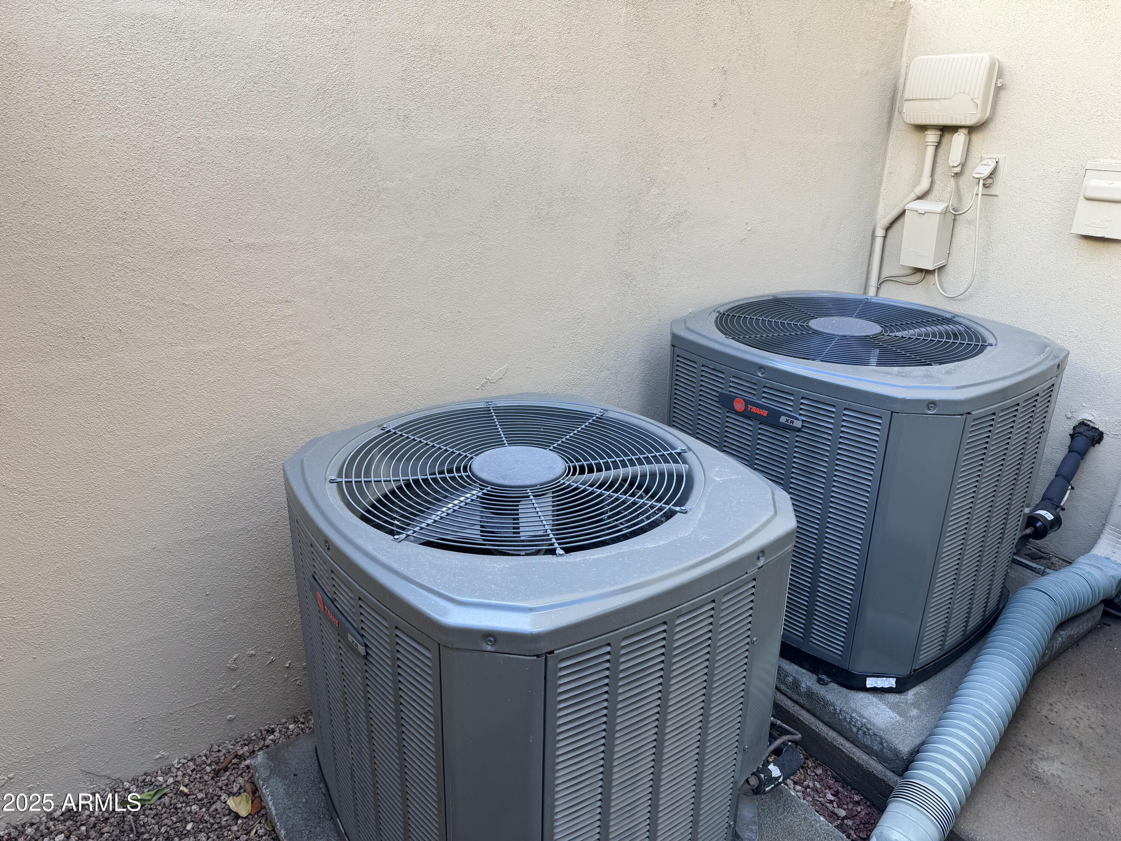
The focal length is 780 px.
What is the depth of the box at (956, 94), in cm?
232.7
